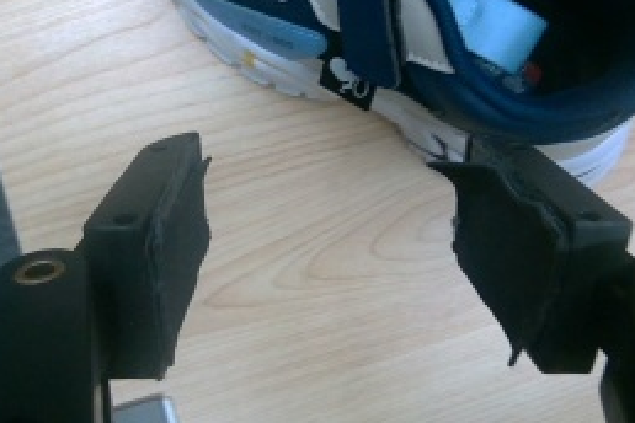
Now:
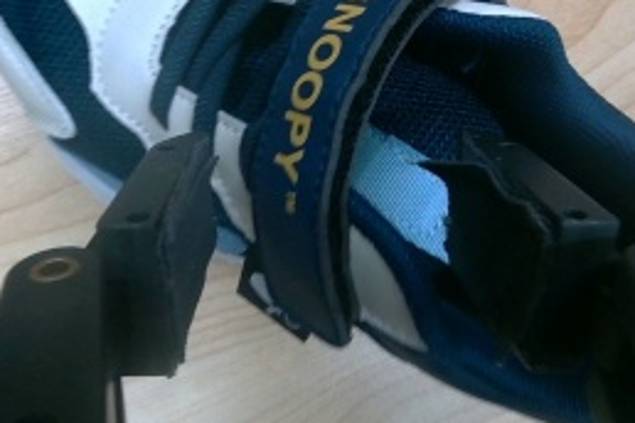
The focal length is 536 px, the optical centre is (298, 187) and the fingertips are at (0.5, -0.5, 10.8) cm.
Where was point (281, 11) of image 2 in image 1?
out of view
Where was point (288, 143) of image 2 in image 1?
out of view
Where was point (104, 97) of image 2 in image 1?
out of view
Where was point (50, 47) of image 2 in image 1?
out of view
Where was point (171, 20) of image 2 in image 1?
out of view
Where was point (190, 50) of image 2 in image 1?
out of view
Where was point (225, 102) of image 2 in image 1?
out of view
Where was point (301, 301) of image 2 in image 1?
[371, 53]
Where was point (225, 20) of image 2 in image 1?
out of view
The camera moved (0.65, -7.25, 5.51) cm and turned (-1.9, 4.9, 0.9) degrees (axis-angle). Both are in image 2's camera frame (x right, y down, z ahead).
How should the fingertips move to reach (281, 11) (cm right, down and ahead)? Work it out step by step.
Match in image 1: out of view, so can't triangulate
Estimated depth ≈ 12.4 cm
Right of the camera = (x - centre x) × depth / focal length = (281 - 298) × 12.4 / 536 = -0.4 cm
Down from the camera = (y - centre y) × depth / focal length = (11 - 187) × 12.4 / 536 = -4.1 cm
From the fingertips = (right, down, depth) - fingertips = (-0.4, -4.1, 12.4) - (0.5, -0.5, 10.8) = (-0.9, -3.6, 1.6) cm
Is that point where the fingertips would close? no
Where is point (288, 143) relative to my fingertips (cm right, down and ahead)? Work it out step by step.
Match in image 1: out of view, so can't triangulate
Estimated depth ≈ 10.2 cm
Right of the camera = (x - centre x) × depth / focal length = (288 - 298) × 10.2 / 536 = -0.2 cm
Down from the camera = (y - centre y) × depth / focal length = (143 - 187) × 10.2 / 536 = -0.8 cm
From the fingertips = (right, down, depth) - fingertips = (-0.2, -0.8, 10.2) - (0.5, -0.5, 10.8) = (-0.7, -0.3, -0.6) cm
Is that point where the fingertips would close? yes
